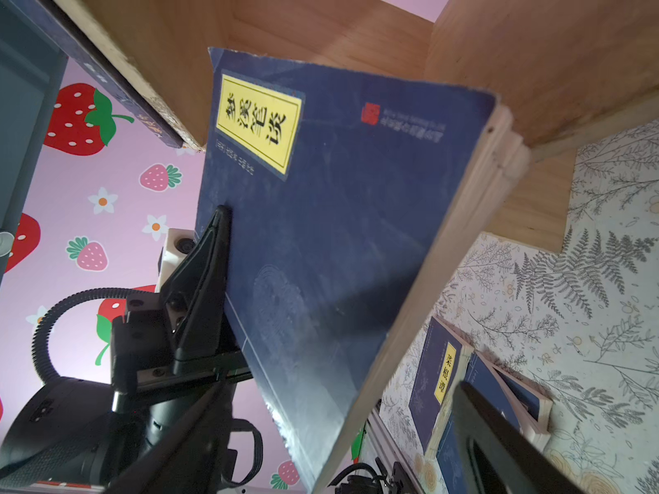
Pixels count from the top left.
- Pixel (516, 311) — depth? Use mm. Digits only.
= 371
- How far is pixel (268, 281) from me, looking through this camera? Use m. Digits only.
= 0.132
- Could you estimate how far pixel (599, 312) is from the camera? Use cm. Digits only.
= 27.2
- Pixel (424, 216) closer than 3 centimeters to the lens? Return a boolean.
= false
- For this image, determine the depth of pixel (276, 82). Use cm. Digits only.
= 12.3
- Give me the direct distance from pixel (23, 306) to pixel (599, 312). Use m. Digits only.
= 1.072
